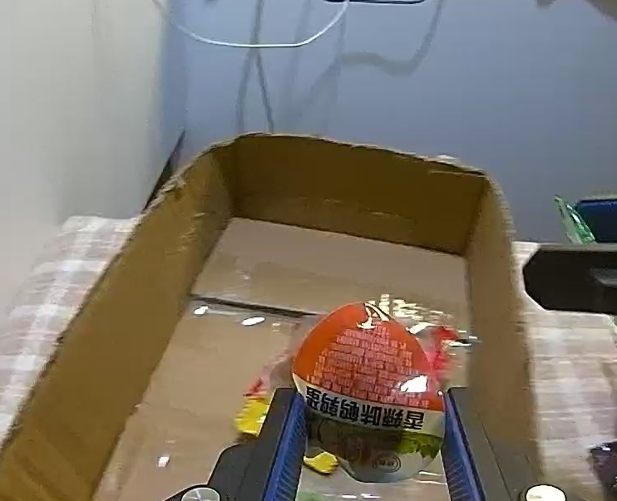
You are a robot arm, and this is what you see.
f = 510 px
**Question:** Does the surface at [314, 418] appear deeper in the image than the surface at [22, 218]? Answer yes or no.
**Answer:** no

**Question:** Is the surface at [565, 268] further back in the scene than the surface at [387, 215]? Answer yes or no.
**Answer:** no

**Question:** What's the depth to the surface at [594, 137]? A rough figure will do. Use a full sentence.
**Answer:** The photo places the surface at [594, 137] at a depth of 71 cm.

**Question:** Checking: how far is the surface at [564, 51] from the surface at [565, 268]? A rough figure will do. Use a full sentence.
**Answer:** The segment joining the surface at [564, 51] and the surface at [565, 268] has a length of 66 cm.

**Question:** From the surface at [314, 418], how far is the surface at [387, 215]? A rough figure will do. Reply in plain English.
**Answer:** Straight-line distance, the surface at [314, 418] to the surface at [387, 215]: 21 cm.

